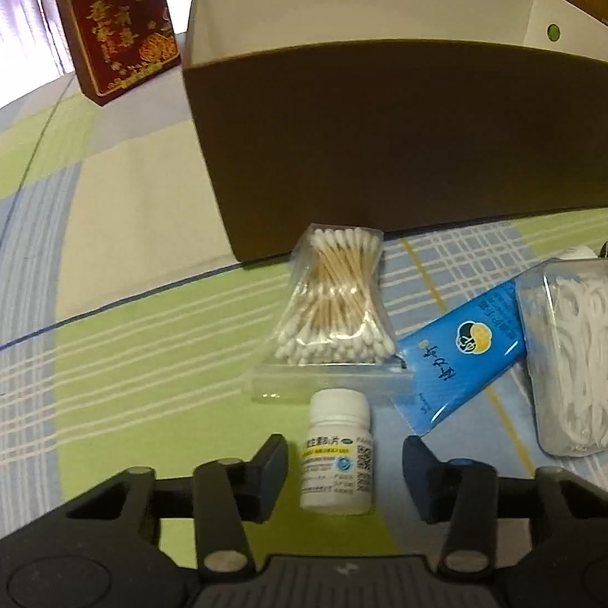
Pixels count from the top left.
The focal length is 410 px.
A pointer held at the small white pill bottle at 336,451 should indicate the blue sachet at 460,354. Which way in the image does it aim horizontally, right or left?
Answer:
right
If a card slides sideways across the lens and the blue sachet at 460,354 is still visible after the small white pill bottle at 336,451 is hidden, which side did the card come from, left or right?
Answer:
left
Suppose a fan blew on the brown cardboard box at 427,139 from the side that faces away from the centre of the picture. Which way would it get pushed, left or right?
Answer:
left
